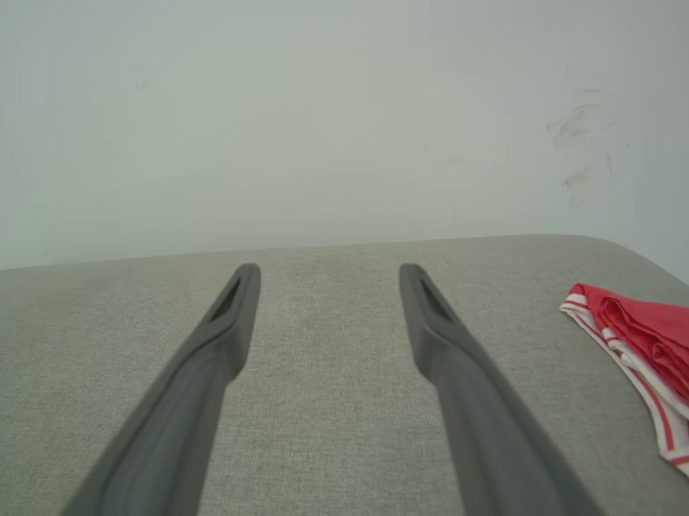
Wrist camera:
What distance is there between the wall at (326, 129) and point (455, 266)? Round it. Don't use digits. Fourteen inches
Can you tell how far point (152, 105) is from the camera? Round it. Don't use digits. Twenty-four inches
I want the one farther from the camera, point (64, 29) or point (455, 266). Point (64, 29)
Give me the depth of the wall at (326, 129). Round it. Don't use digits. Twenty-four inches
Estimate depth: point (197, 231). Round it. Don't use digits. Twenty-eight inches
